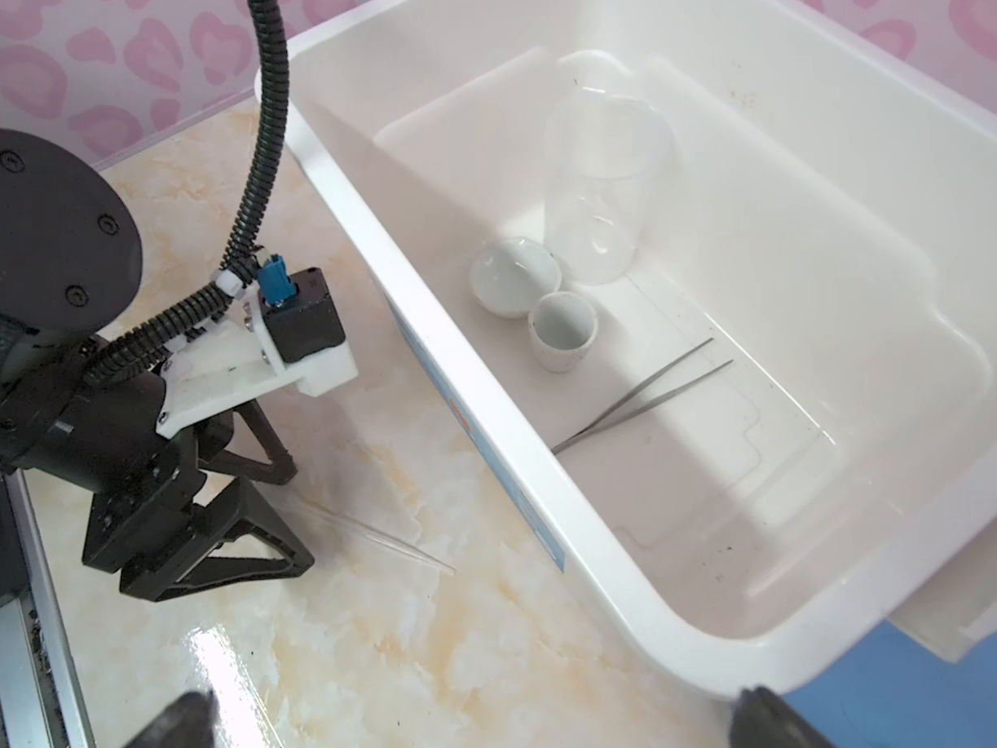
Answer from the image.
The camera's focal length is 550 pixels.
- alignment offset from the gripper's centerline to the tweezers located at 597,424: right by 86 millimeters and down by 82 millimeters
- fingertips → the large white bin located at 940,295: 286 millimeters
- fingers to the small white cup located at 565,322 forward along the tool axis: 290 millimeters
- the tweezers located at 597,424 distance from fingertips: 278 millimeters
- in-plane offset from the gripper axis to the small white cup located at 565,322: right by 68 millimeters and down by 31 millimeters
